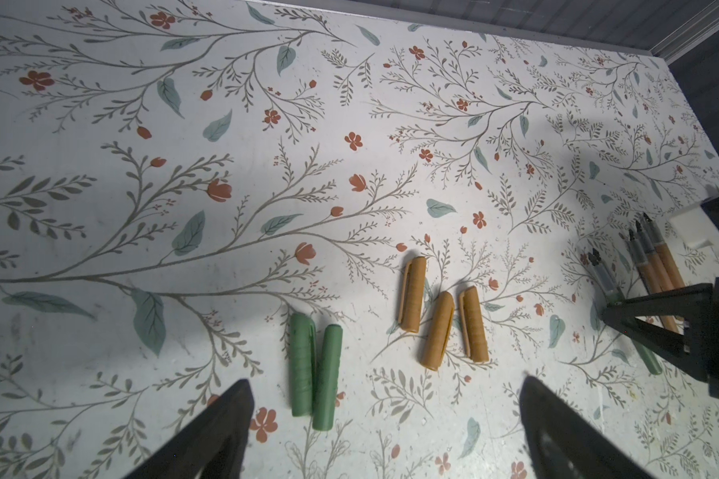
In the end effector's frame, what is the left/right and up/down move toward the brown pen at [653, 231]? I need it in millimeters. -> 351 mm to the right, 62 mm down
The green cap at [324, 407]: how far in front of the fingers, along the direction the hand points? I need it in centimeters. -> approximately 4.3 cm
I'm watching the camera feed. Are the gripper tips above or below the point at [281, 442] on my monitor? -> above
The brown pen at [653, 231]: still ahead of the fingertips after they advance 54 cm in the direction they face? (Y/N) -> N
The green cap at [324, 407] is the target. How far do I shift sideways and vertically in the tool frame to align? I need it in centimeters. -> 3.7 cm to the left, 7.5 cm down
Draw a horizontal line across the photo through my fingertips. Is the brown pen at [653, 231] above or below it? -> above
